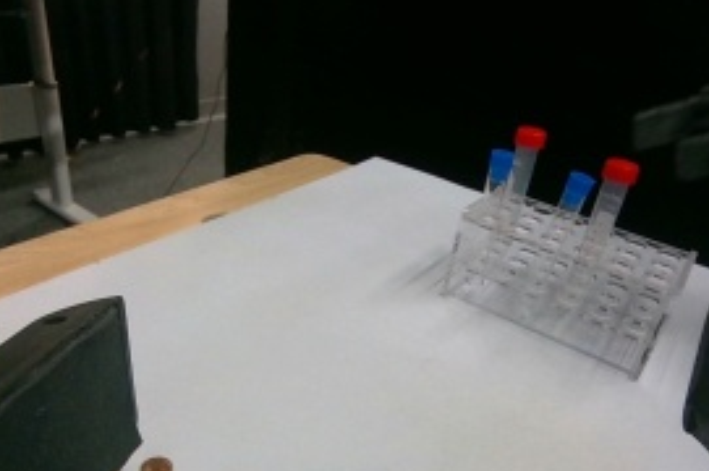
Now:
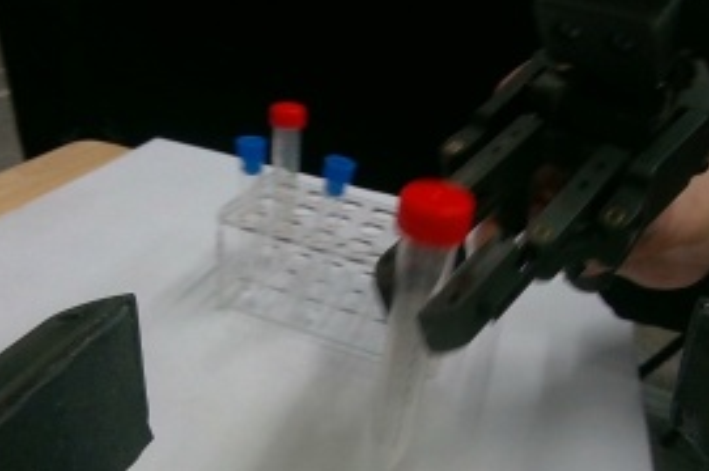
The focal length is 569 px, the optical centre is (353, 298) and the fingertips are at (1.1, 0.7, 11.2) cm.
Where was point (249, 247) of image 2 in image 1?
[482, 243]
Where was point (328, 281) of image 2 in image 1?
[547, 278]
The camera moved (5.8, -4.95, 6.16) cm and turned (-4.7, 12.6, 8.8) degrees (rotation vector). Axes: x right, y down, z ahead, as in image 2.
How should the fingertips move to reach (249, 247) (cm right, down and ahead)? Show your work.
Match in image 1: (482, 243)
Lens distortion: small
Without the rotation = (482, 243) rotated by (4.7, -12.6, -8.8) degrees = (343, 188)
Disparity in x = 343 − 249 = 94 px
Pixels from centre = 343 − 353 = -10 px
Depth = (focal length × move right − pixels from centre × move ahead) ÷ disparity = (569 × 5.8 − (-10) × 6.16) ÷ 94 = (3300.2 − (-61.6)) ÷ 94 = 3361.8 ÷ 94 = 35.8 cm
Right of the camera = (x − centre x) × depth ÷ focal length = (249 − 353) × 35.8 ÷ 569 = -6.5 cm
Down from the camera = (y − centre y) × depth ÷ focal length = (247 − 298) × 35.8 ÷ 569 = -3.2 cm
Offset = (right, down, depth) − fingertips = (-6.5, -3.2, 35.8) − (1.1, 0.7, 11.2) = (-7.6, -3.9, 24.6) cm
If I closed now, would that point be between the fingertips? no
